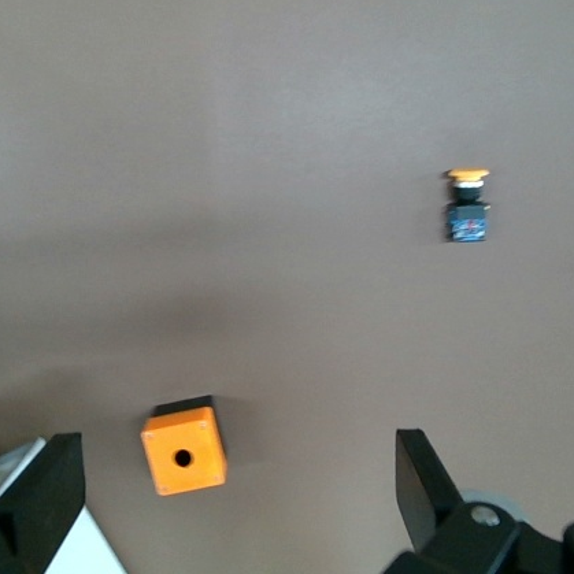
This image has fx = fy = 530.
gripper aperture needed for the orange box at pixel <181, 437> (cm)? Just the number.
8.1
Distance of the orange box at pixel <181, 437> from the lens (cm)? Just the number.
56.6
